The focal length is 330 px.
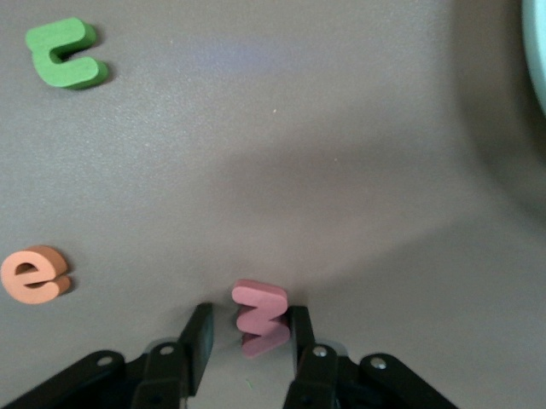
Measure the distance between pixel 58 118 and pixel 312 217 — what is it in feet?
0.39

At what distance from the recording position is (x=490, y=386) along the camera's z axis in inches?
6.28

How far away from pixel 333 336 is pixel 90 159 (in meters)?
0.14

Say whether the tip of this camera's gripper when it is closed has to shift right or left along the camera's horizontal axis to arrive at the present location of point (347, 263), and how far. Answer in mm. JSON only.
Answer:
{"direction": "right", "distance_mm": 44}

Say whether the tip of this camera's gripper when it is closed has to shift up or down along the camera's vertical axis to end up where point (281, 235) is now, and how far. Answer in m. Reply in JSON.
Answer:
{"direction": "up", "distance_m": 0.046}

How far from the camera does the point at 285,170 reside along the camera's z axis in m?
0.14

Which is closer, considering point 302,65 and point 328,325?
point 302,65

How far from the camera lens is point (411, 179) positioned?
5.60 inches

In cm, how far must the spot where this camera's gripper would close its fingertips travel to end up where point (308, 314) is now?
3.3

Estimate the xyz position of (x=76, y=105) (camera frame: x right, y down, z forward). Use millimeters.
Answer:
(-84, -43, 139)

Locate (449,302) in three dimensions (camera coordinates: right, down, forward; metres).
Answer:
(0.081, 0.045, 0.152)

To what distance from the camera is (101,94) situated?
13.8 cm

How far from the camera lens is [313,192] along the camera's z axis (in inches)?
5.67

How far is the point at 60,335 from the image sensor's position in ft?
0.52

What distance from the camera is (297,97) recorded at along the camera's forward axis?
13.7 centimetres

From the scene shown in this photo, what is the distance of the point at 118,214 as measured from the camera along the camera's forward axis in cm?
14.7

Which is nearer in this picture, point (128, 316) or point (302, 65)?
point (302, 65)

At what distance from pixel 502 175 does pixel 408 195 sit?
0.135ft

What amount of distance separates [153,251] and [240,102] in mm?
77

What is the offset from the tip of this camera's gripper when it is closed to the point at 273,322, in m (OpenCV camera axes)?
(0.010, -0.006, -0.012)

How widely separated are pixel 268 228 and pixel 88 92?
96 millimetres

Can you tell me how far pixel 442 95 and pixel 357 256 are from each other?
7.7 cm

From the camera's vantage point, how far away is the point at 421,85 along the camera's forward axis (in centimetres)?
13.5

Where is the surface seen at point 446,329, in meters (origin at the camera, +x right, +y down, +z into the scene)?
(0.081, 0.058, 0.155)
